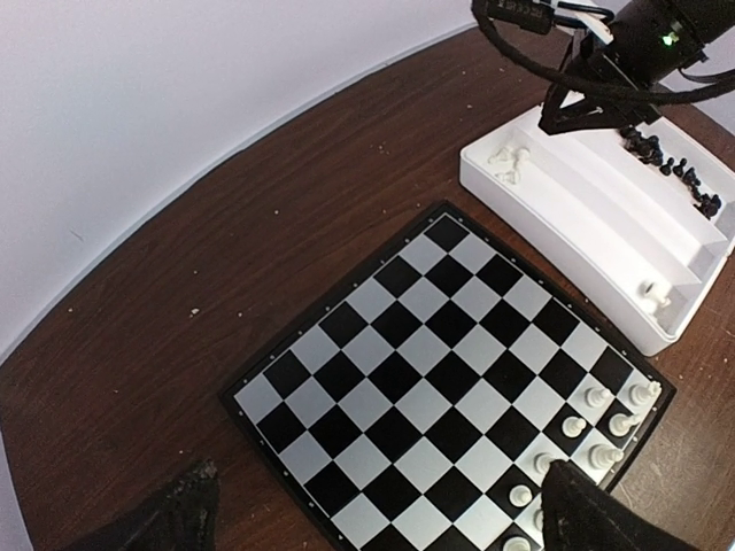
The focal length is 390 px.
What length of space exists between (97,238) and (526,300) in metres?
0.529

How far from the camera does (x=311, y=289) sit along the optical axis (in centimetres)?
36.0

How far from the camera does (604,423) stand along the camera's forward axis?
25.3cm

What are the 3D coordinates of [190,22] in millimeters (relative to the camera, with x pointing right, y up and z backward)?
(-215, 302, -336)

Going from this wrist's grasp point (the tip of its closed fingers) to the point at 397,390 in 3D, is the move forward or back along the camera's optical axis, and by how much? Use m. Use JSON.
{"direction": "forward", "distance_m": 0.197}

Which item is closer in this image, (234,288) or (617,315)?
(617,315)

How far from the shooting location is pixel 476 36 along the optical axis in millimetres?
551

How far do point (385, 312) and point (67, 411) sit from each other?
0.384 m

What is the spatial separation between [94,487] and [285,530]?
0.220 m

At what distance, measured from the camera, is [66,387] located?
1.130 feet

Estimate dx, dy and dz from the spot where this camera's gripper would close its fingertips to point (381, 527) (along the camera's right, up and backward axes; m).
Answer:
(0.002, -0.122, -0.150)

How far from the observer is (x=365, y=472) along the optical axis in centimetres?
26.4

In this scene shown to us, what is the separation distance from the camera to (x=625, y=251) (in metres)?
0.331

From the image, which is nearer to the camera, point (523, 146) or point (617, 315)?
point (617, 315)

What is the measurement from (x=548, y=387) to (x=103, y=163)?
0.535 m

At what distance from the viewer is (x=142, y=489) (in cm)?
28.5

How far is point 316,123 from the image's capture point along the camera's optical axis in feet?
1.563

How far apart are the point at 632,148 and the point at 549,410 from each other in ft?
1.111

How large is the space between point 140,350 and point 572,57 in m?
0.470

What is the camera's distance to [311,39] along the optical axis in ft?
1.485

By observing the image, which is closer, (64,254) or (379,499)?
(379,499)

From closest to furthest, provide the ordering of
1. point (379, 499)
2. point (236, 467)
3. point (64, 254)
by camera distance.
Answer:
point (379, 499) < point (236, 467) < point (64, 254)

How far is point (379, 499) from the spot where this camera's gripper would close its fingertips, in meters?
0.191

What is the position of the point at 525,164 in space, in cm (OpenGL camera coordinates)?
(16.5, 13.5, -39.6)

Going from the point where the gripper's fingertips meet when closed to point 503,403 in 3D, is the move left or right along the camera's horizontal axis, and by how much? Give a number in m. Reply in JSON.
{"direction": "right", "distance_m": 0.094}

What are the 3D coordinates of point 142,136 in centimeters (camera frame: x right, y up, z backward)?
(-29.1, 18.6, -39.4)

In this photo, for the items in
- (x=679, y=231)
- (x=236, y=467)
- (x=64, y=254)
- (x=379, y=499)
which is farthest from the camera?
(x=64, y=254)
